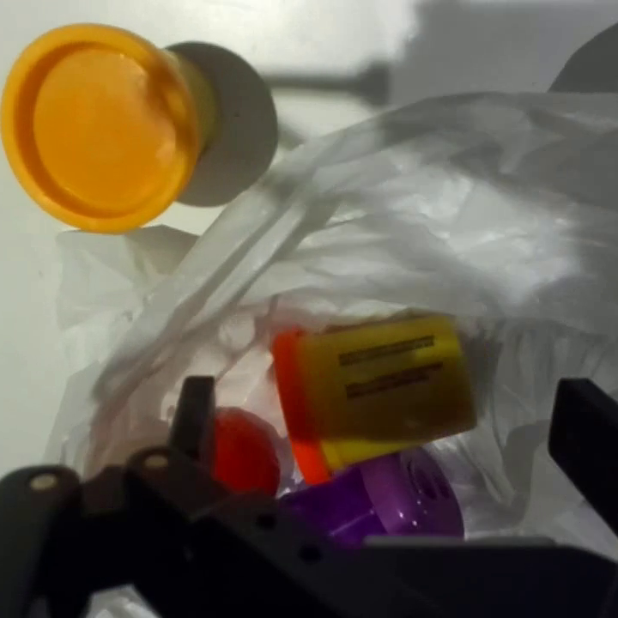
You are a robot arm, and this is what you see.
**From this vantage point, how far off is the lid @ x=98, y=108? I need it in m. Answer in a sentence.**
Measured from the camera, the lid @ x=98, y=108 is 0.158 m away.

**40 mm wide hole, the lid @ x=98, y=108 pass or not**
no

